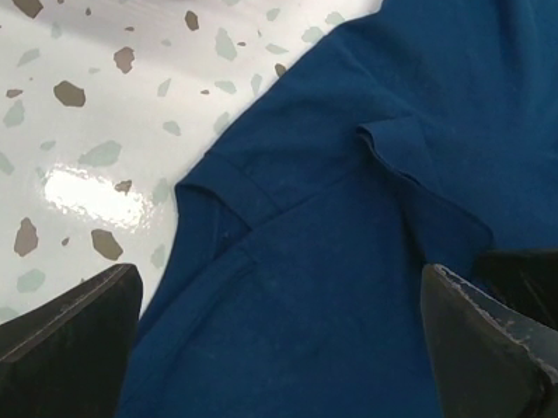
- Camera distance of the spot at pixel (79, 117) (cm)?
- About 32.6 cm.
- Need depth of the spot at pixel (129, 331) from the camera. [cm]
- About 14.2 cm.
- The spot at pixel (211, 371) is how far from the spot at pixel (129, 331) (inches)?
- About 7.2 in.
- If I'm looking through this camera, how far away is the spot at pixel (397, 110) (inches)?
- About 14.4 in.
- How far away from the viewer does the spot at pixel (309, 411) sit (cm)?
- About 32.5 cm.
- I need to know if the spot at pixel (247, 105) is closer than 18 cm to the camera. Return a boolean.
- False
